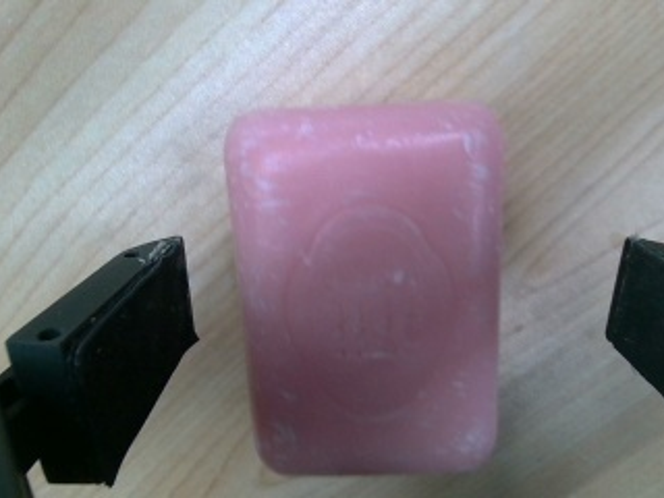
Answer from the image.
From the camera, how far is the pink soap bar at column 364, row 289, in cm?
8.4cm
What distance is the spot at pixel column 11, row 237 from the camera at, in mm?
116mm
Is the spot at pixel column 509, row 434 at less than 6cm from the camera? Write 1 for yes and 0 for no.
0
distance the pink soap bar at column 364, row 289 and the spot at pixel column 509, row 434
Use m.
0.072m
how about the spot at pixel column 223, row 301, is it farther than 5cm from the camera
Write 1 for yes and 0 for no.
1
